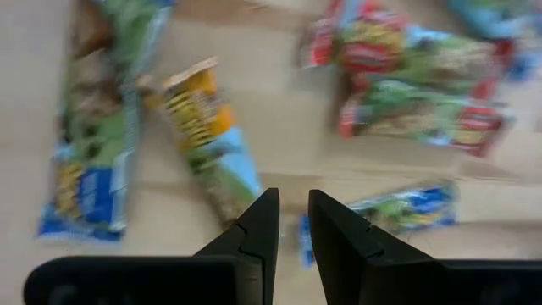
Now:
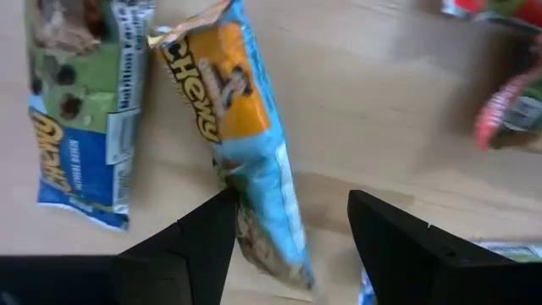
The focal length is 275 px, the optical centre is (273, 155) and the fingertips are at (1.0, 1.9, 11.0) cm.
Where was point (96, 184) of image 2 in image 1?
[104, 206]
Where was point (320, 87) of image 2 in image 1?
[251, 114]
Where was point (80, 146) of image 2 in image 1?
[97, 177]
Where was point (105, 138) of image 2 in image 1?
[112, 171]
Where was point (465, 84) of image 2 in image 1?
[329, 102]
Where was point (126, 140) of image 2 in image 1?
[128, 170]
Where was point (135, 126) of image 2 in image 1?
[131, 162]
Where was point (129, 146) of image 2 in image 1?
[128, 175]
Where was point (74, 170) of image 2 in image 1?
[89, 197]
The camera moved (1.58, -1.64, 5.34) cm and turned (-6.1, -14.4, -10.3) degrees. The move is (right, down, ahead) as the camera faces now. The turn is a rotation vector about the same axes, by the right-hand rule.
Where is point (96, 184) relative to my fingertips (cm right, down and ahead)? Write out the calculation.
Match in image 1: (104, 206)
Lens distortion: small
With the camera's turn undone = (104, 206) rotated by (6.1, 14.4, 10.3) degrees = (186, 151)
Shift in x = 186 − 96 = 90 px
Pixels from centre = 186 − 273 = -87 px
Depth = (focal length × move right − pixels from centre × move ahead) ÷ shift = (275 × 1.58 − (-87) × 5.34) ÷ 90 = (434.5 − (-464.58)) ÷ 90 = 899.08 ÷ 90 = 10.0 cm
Right of the camera = (x − centre x) × depth ÷ focal length = (96 − 273) × 10.0 ÷ 275 = -6.4 cm
Down from the camera = (y − centre y) × depth ÷ focal length = (184 − 155) × 10.0 ÷ 275 = 1.1 cm
From the fingertips = (right, down, depth) − fingertips = (-6.4, 1.1, 10.0) − (1.0, 1.9, 11.0) = (-7.4, -0.8, -1.0) cm
Would the fingertips close on that exact spot? no
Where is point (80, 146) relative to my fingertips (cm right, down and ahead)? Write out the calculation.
Match in image 1: (97, 177)
Lens distortion: small
With the camera's turn undone = (97, 177) rotated by (6.1, 14.4, 10.3) degrees = (183, 124)
Shift in x = 183 − 80 = 103 px
Pixels from centre = 183 − 273 = -90 px
Depth = (focal length × move right − pixels from centre × move ahead) ÷ shift = (275 × 1.58 − (-90) × 5.34) ÷ 103 = (434.5 − (-480.6)) ÷ 103 = 915.1 ÷ 103 = 8.9 cm
Right of the camera = (x − centre x) × depth ÷ focal length = (80 − 273) × 8.9 ÷ 275 = -6.2 cm
Down from the camera = (y − centre y) × depth ÷ focal length = (146 − 155) × 8.9 ÷ 275 = -0.3 cm
From the fingertips = (right, down, depth) − fingertips = (-6.2, -0.3, 8.9) − (1.0, 1.9, 11.0) = (-7.2, -2.2, -2.1) cm
Would the fingertips close on that exact spot? no
